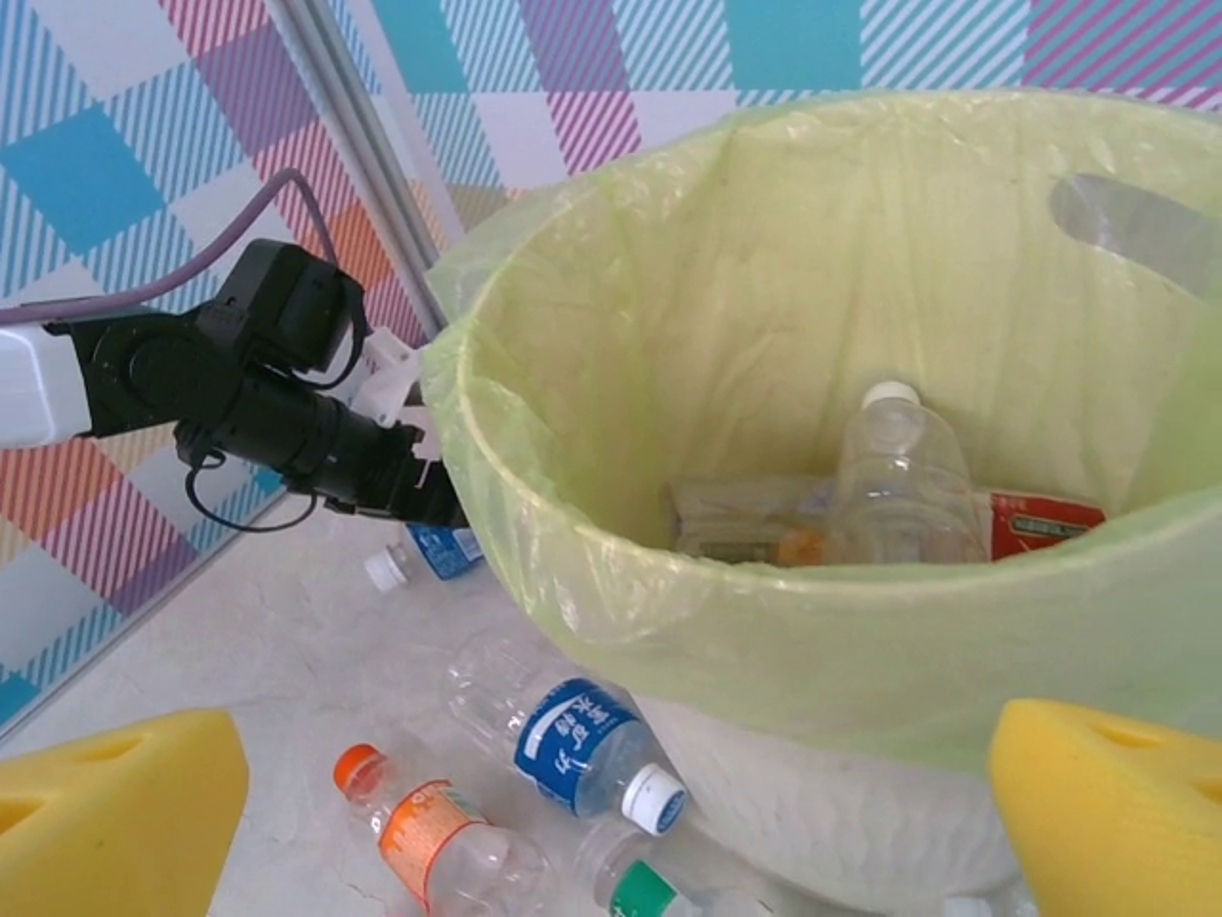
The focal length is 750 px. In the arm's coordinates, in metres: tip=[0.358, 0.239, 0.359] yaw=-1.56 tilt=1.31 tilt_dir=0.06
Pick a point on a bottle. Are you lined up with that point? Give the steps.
Bottle: at (902, 501)
Where the gripper would land if lowered vertically: below the image
Gap right in the image: about 0.098 m
Gap up in the image: about 0.198 m
Image right, in the arm's axes = (cos(yaw), sin(yaw)) = (cos(-1.56), sin(-1.56)) = (0.011, -1.000)
Image up, in the arm's axes = (-sin(yaw), cos(yaw)) = (1.000, 0.011)
Move = gap right * image right + gap up * image up = 0.098 * (0.011, -1.000) + 0.198 * (1.000, 0.011) = (0.199, -0.096) m
Goal = tip + move = (0.358, 0.239) + (0.199, -0.096) = (0.557, 0.143) m
Distance to move = sqrt(0.199^2 + (-0.096)^2) = 0.221 m
Lined up (within 0.02 m)? 0.221 >= 0.02, so no
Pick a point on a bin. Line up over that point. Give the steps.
Bin: at (690, 310)
Where the gripper would land if lowered vertically: below the image
Gap right in the image: about 0.019 m
Gap up in the image: about 0.286 m
Image right, in the arm's axes = (cos(yaw), sin(yaw)) = (cos(-1.56), sin(-1.56)) = (0.011, -1.000)
Image up, in the arm's axes = (-sin(yaw), cos(yaw)) = (1.000, 0.011)
Move = gap right * image right + gap up * image up = 0.019 * (0.011, -1.000) + 0.286 * (1.000, 0.011) = (0.286, -0.016) m
Goal = tip + move = (0.358, 0.239) + (0.286, -0.016) = (0.644, 0.223) m
Distance to move = sqrt(0.286^2 + (-0.016)^2) = 0.286 m
Lined up to begin with (within 0.02 m)? 0.286 >= 0.02, so no
